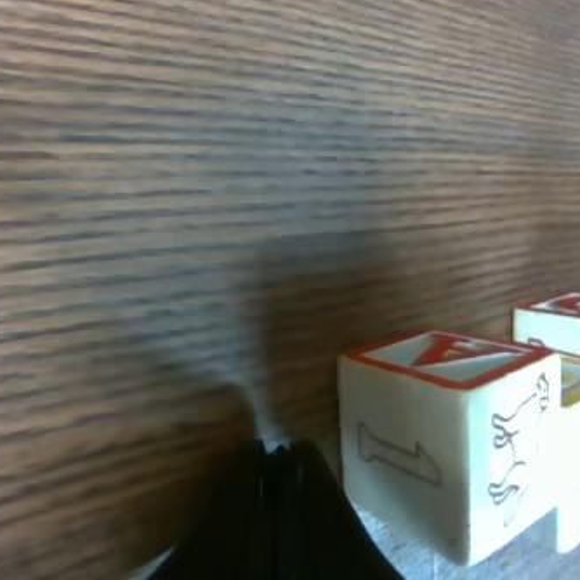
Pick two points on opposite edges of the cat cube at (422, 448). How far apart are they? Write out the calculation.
Physical size ≈ 3.7 cm
Endpoints: (341, 448), (551, 448)
Size in pixels = 551 - 341 = 210 px
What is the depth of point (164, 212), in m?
0.086
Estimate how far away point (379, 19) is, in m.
0.109
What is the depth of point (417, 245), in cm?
12.1
